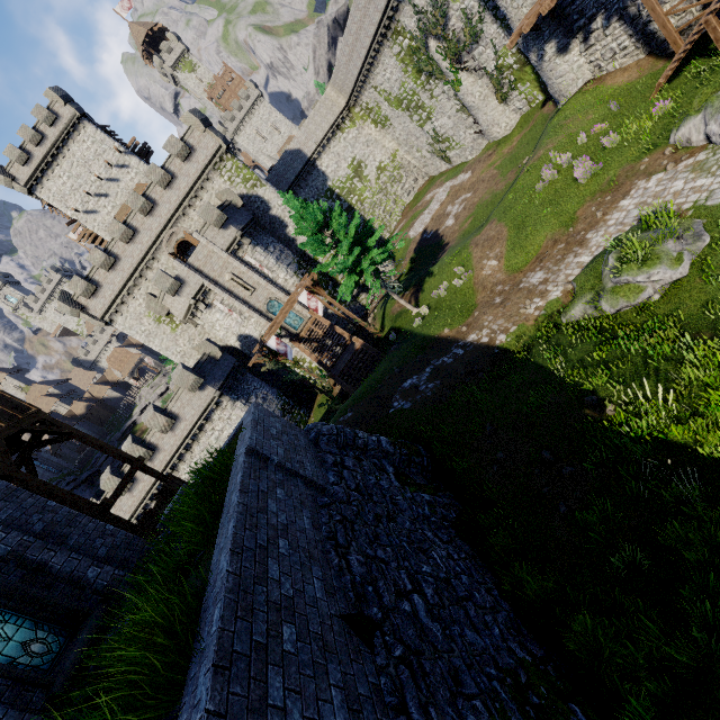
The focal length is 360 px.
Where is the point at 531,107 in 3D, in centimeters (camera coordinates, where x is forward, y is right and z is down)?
(2895, 1380, -2031)

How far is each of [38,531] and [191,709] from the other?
8161mm

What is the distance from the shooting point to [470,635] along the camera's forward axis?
557 cm

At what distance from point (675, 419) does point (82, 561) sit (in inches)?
519

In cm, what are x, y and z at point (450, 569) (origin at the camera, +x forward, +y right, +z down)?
(709, 178, 413)

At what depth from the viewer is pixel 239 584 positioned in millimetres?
4160

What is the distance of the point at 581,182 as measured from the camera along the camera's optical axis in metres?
17.5

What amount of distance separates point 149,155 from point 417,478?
54580mm

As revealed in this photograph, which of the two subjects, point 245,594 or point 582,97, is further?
point 582,97

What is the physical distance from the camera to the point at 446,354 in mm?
17656

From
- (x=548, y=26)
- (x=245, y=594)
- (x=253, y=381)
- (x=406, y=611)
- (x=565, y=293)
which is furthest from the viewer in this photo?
(x=253, y=381)

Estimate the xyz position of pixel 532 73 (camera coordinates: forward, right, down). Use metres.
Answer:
(26.48, 12.70, -21.06)

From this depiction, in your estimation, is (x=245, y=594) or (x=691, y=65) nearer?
(x=245, y=594)

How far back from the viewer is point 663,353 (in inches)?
364

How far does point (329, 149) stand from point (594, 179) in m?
34.8

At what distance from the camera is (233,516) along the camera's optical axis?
5320mm

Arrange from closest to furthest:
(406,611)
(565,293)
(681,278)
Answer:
1. (406,611)
2. (681,278)
3. (565,293)

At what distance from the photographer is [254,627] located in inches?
148

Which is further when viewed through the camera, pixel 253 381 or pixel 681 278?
pixel 253 381

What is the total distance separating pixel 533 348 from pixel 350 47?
36786 mm

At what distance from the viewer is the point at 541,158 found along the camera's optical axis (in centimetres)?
2084

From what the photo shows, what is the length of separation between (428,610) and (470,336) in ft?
44.1

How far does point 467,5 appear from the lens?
82.1ft
